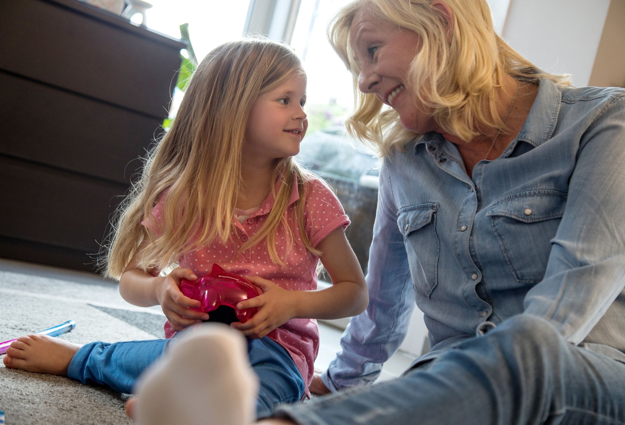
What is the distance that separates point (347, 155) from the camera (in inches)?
92.2

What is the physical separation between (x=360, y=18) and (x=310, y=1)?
1.67 m

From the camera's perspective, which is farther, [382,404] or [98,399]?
[98,399]

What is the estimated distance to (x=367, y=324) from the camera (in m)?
1.18

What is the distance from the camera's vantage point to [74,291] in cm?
162

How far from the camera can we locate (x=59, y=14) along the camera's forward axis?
1.80 meters

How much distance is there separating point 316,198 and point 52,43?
122cm

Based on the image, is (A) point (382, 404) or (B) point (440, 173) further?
(B) point (440, 173)

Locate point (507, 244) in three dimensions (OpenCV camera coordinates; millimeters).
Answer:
(313, 51, 866)

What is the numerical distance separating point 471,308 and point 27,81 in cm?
161

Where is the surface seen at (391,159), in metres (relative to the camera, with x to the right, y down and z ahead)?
(0.16, -0.11, 1.11)

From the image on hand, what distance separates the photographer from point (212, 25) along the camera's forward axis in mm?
2504

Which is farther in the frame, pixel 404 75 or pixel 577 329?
pixel 404 75

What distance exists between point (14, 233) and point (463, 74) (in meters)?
1.59

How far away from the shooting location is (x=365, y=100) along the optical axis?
1.15 metres

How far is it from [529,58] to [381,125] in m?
0.58

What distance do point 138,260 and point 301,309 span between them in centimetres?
39

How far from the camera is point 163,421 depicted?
426 mm

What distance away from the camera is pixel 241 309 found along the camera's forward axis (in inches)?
34.0

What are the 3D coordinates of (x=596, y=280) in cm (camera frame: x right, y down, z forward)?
(36, 9, 67)

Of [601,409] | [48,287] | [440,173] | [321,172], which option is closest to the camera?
[601,409]

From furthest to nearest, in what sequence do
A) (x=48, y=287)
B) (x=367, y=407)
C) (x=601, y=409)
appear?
(x=48, y=287) > (x=601, y=409) > (x=367, y=407)

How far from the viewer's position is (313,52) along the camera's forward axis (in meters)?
2.53
